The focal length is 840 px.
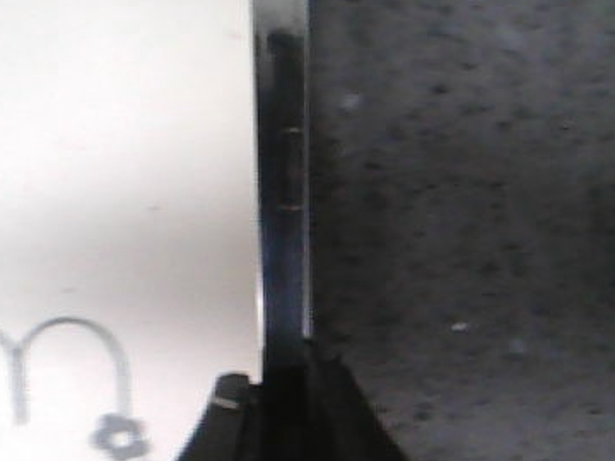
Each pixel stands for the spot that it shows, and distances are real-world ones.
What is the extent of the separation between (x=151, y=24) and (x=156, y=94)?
0.01m

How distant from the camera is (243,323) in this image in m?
0.19

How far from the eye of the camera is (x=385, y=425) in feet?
0.64

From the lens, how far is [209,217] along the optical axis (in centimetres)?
18.3

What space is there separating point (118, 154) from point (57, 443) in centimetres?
6.5

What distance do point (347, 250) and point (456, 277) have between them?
26 mm

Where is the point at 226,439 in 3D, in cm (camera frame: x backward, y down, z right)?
(-9.3, 2.3, -0.9)

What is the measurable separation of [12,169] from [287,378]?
0.312ft

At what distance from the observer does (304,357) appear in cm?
11.9

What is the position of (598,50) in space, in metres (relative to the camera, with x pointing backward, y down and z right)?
(-0.188, -0.040, 0.064)

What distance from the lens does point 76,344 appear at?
183 mm

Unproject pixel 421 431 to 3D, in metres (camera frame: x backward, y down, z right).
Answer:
(-0.195, 0.046, 0.026)

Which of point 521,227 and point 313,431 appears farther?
point 521,227

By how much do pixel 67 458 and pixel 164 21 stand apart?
3.85 inches

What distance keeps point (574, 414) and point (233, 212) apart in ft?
0.30

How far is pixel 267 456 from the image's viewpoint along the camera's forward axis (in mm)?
94

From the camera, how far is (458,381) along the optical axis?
0.19 metres

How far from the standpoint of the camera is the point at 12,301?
0.18 metres

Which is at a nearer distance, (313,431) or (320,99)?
(313,431)

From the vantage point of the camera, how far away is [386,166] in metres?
0.19

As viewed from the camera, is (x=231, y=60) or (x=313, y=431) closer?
(x=313, y=431)
